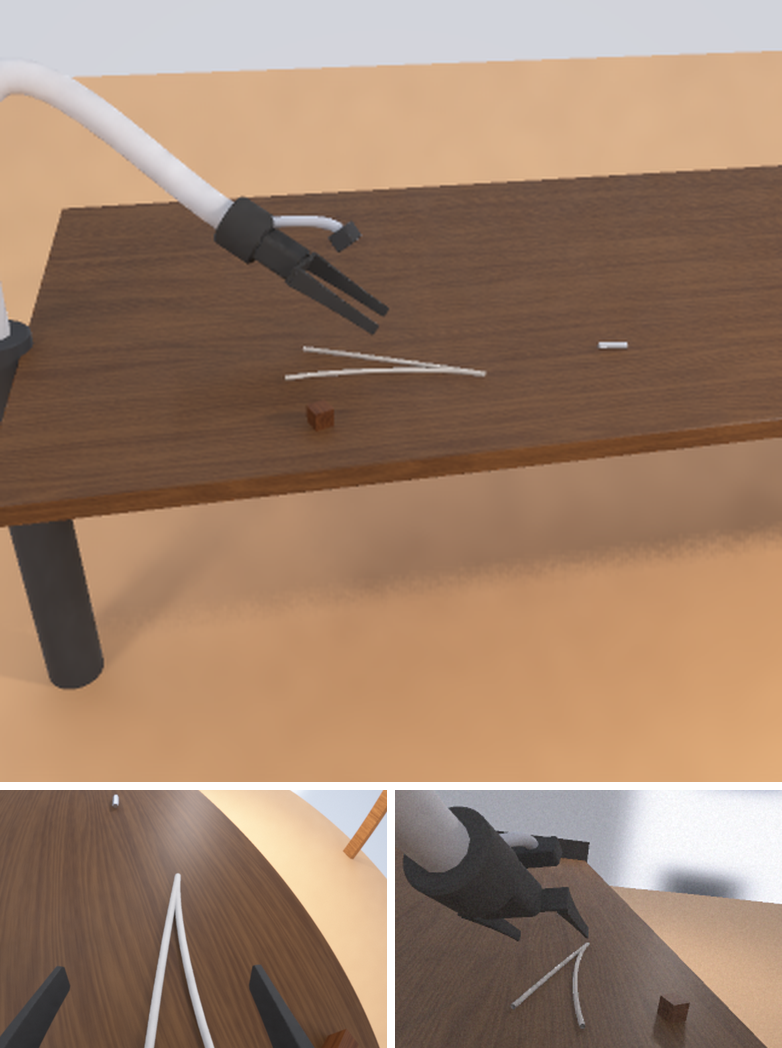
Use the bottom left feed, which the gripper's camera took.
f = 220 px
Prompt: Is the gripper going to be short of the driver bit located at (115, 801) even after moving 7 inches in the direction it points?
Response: Yes.

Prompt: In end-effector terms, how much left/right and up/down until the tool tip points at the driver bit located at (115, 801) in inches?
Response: 3.2 inches to the left / 4.9 inches up.

